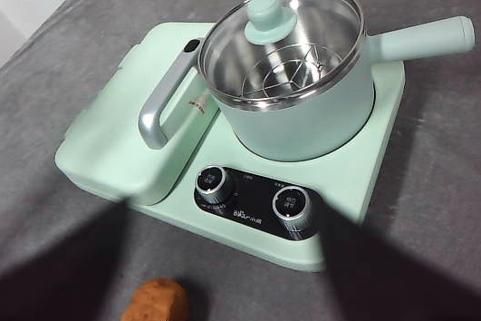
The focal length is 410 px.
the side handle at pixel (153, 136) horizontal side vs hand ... left
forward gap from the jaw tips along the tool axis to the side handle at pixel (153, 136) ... 27.6cm
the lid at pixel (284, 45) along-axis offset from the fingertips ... 26.2cm
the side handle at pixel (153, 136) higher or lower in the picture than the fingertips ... higher
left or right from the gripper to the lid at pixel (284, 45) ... right
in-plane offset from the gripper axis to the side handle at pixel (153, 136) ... 6.7cm to the left, 10.6cm down
